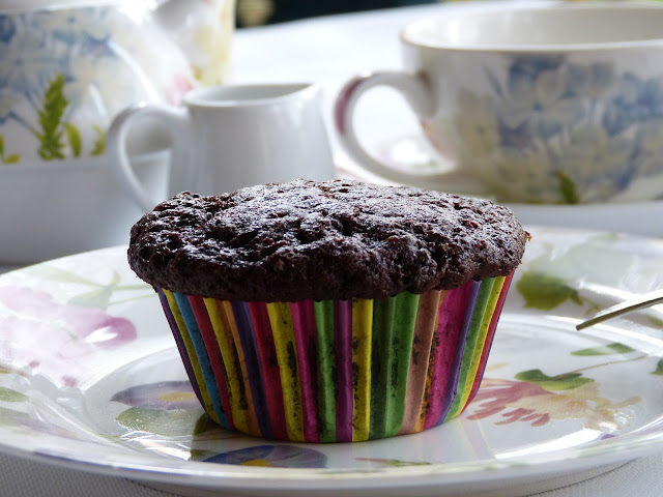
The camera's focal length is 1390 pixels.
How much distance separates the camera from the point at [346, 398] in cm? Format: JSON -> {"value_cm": 28.2}
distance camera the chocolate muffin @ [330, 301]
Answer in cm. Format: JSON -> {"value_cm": 27.0}
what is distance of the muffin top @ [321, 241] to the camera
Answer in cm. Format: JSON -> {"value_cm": 26.9}
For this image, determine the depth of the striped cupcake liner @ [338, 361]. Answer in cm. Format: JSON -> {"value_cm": 27.9}
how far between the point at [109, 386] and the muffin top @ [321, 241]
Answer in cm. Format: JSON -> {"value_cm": 6.9}
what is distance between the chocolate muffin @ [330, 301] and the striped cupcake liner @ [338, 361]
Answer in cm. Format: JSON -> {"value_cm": 1.6}
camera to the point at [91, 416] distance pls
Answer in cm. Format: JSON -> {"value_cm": 29.2}
